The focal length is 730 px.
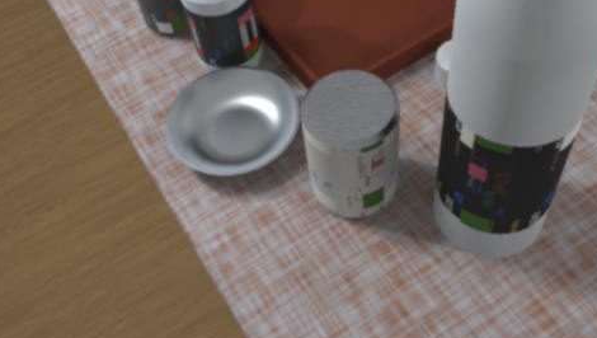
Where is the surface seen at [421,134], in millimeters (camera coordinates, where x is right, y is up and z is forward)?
(109, 31, 649)

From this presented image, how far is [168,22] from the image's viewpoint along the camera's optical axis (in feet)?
2.36

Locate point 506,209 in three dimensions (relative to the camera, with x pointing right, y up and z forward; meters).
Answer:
(0.146, -0.028, 0.513)

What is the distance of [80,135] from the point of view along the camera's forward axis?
5.923ft

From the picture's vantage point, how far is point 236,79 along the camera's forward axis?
682mm

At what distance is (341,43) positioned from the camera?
0.71 m

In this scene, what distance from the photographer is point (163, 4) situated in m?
0.70

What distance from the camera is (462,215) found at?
1.783ft

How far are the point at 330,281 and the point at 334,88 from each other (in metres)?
0.15

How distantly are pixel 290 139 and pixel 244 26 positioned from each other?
0.12m

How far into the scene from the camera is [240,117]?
67.3 centimetres

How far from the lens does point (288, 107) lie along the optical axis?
2.158ft
